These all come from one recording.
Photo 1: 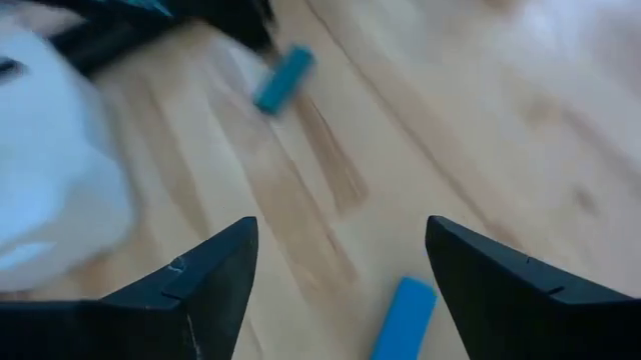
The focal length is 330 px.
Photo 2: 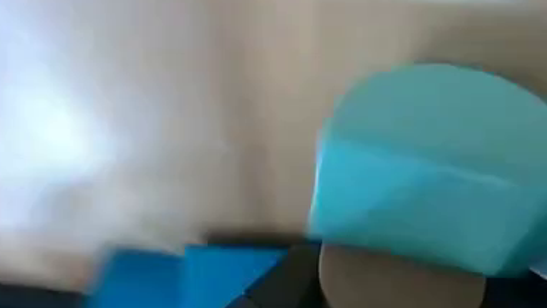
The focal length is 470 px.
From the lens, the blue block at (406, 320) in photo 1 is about 0.21 m away.
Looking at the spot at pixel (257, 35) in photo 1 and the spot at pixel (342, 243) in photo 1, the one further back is the spot at pixel (342, 243) in photo 1.
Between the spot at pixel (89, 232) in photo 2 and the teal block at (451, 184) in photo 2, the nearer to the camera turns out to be the teal block at (451, 184) in photo 2.
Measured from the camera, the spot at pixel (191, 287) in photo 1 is 0.06 m away.
